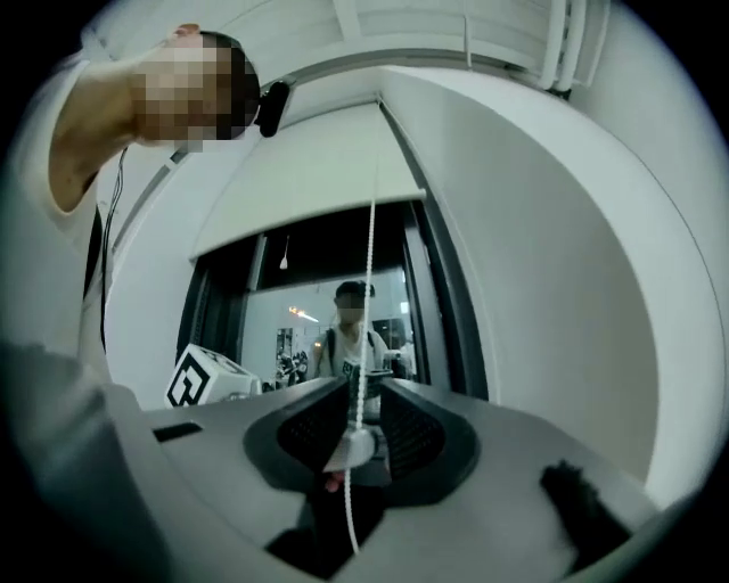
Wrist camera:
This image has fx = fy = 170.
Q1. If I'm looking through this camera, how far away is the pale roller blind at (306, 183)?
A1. 43.0 centimeters.

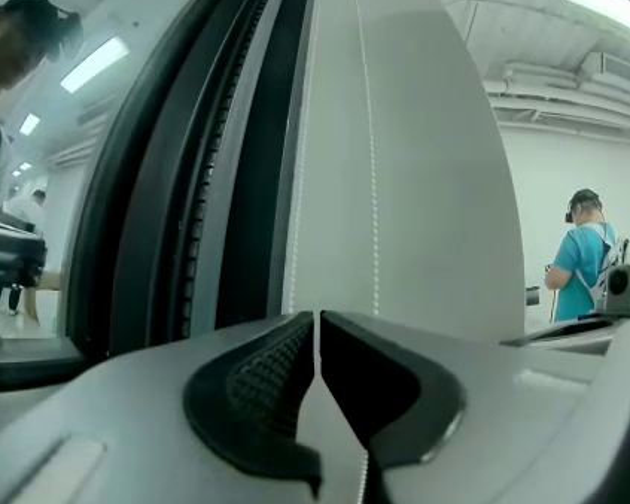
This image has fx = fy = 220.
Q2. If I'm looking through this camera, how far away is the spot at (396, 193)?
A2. 20.1 centimeters.

